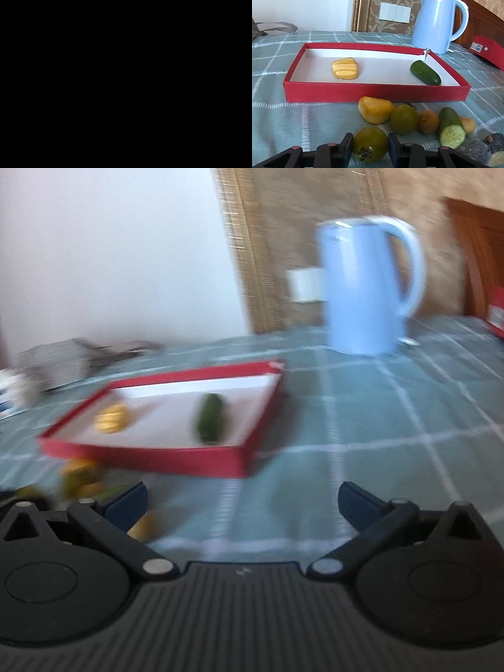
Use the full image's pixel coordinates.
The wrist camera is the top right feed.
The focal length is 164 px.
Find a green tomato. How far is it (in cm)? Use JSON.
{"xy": [369, 143], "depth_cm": 13.1}
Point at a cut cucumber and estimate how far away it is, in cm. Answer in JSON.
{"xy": [452, 128], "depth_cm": 16.8}
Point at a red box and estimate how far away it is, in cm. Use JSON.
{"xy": [494, 54], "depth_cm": 55.7}
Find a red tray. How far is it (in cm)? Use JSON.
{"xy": [376, 92], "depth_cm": 22.5}
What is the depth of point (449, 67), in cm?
33.0
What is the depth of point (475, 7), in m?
0.85
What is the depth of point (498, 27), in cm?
102.0
